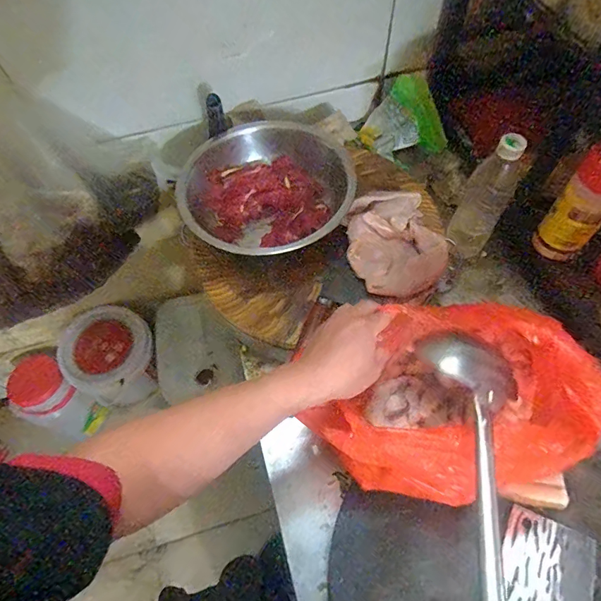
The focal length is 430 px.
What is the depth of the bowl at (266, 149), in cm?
65.5
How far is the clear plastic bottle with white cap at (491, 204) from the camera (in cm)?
63.7
